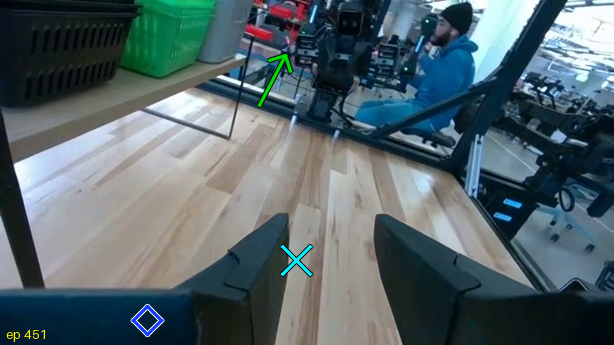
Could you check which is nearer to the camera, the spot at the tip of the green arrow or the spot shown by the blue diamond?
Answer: spot shown by the blue diamond
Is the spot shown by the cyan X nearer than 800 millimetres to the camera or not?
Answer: yes
